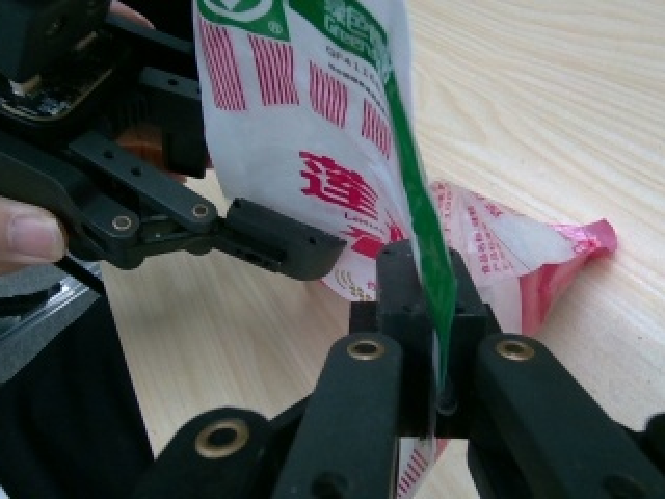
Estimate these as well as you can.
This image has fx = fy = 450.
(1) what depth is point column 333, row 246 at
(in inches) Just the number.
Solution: 6.1
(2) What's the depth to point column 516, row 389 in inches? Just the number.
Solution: 2.4
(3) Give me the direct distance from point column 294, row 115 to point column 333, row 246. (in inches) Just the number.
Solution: 2.2
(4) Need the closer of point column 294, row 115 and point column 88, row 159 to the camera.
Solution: point column 294, row 115
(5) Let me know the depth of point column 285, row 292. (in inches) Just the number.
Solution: 9.8
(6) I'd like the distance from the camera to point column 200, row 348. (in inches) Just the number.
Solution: 9.8
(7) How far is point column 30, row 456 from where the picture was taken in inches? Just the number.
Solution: 11.1
